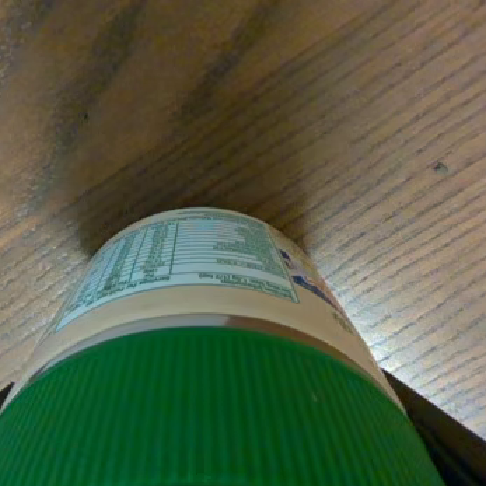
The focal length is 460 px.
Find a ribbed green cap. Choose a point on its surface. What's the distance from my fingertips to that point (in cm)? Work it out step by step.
Where the fingertips would meet: pixel (185, 417), depth ≈ 9.5 cm
Ribbed green cap: pixel (188, 413), depth ≈ 5.4 cm
Forward = object depth - fingertip depth = 5.4 - 9.5 = -4.1 cm
Right of the fingertips ≈ 0.0 cm
Down from the fingertips ≈ -1.5 cm
Total distance = √(forward² + right² + down²) = √((-4.1)² + 0.0² + (-1.5)²) = 4.4 cm
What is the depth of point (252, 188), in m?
0.12
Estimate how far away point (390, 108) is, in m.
0.11
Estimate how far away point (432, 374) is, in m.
0.13
